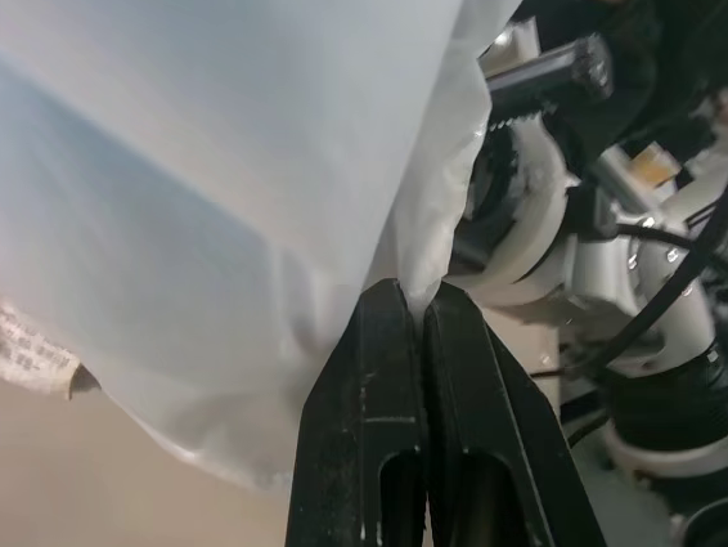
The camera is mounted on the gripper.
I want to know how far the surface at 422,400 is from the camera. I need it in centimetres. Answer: 6.4 cm
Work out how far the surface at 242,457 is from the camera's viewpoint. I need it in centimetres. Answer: 9.7 cm
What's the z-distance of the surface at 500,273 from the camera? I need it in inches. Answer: 6.7 in
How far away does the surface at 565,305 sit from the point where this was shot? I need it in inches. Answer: 7.4 in
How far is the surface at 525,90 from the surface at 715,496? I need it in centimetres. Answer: 23.3 cm
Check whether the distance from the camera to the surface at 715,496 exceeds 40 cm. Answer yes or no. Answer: no
